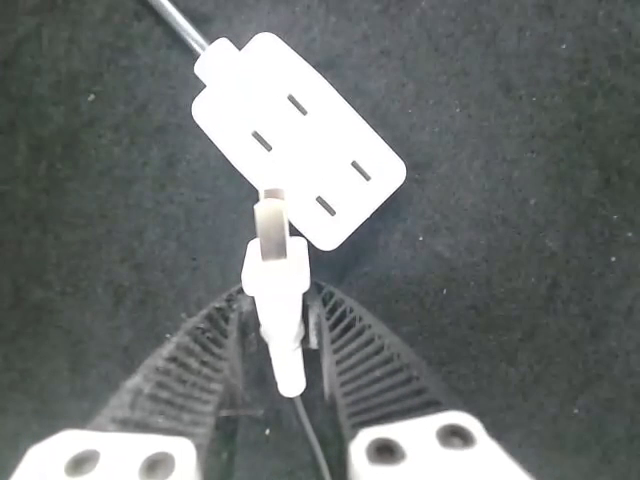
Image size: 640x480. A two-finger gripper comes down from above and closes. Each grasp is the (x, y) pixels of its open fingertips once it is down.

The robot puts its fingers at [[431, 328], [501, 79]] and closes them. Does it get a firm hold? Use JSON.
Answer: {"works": false, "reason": "misses"}

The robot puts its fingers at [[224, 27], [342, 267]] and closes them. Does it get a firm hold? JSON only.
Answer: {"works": true}

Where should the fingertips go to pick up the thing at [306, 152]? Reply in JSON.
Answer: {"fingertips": [[221, 210], [359, 71]]}

